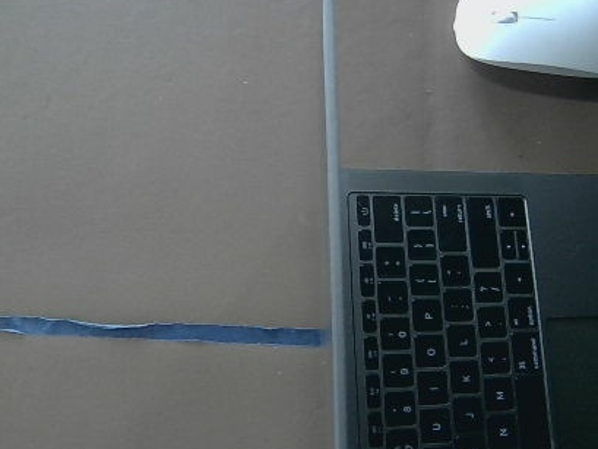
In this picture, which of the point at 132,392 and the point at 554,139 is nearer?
the point at 132,392

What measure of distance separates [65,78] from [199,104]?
8.1 centimetres

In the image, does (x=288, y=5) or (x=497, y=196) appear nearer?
(x=497, y=196)

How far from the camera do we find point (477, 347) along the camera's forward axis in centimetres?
36.6

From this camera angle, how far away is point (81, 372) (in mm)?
372

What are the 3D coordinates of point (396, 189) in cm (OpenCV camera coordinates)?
(5.6, -2.0, 38.6)

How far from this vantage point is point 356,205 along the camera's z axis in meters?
0.38

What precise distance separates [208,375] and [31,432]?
97 millimetres

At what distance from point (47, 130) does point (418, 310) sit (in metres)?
0.24

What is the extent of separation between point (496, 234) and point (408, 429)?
11.7cm

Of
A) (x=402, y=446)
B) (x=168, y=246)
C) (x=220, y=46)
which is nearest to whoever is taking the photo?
(x=402, y=446)

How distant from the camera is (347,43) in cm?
42.2

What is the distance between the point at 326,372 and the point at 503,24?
9.15 inches

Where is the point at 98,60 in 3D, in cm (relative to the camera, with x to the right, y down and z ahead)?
(-12.1, -9.9, 40.7)

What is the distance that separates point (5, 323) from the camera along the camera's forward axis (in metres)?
0.37

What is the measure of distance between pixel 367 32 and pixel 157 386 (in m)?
0.25

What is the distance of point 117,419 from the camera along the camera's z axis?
1.211 feet

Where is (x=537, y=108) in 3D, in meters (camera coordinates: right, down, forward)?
(0.149, -0.072, 0.423)

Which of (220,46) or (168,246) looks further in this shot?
(220,46)

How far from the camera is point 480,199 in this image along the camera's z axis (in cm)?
38.8

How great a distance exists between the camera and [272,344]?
0.38 m

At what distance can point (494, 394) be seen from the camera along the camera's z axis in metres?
0.36

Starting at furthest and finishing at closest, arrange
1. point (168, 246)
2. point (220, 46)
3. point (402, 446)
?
point (220, 46), point (168, 246), point (402, 446)
